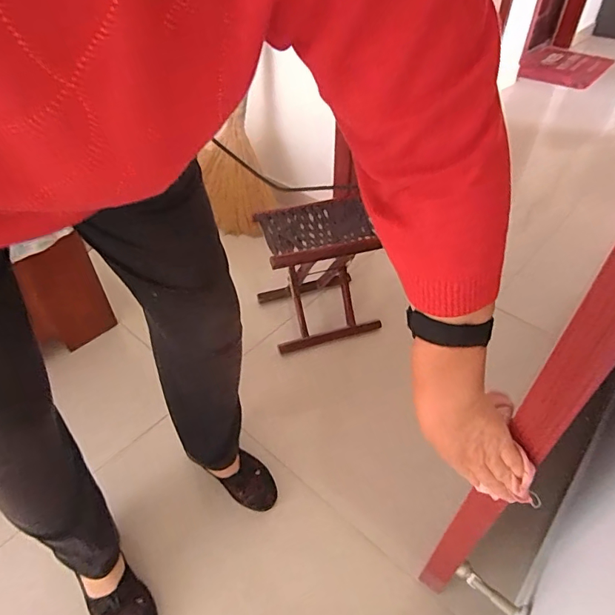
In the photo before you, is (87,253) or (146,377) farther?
(146,377)

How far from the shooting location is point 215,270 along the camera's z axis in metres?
0.632

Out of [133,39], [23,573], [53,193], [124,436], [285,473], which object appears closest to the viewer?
[133,39]

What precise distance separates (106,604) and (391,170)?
2.818 feet

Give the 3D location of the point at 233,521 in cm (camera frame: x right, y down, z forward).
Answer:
(-16.7, 48.3, 100.9)

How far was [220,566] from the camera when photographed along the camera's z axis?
934 mm

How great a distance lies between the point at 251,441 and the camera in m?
1.104

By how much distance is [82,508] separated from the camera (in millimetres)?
699

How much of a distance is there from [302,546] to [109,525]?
16.84 inches

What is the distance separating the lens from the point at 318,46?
0.229 metres

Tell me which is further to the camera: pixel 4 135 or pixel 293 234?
pixel 293 234

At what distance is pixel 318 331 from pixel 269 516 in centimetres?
49.8

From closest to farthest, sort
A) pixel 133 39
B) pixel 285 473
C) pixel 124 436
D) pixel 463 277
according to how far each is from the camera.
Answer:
pixel 133 39 → pixel 463 277 → pixel 285 473 → pixel 124 436

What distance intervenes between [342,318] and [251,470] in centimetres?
49.8

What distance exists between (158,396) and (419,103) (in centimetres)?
124.4

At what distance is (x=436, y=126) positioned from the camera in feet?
0.871

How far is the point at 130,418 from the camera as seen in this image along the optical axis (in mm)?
1270

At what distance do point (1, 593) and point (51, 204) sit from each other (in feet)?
3.060

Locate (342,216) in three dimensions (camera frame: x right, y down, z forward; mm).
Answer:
(94, -241, 1188)

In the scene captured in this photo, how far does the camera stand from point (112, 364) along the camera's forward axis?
1296 mm

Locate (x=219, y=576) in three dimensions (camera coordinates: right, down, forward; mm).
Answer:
(-180, 553, 916)

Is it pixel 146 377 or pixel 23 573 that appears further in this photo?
pixel 146 377

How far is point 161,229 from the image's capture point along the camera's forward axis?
0.594 m
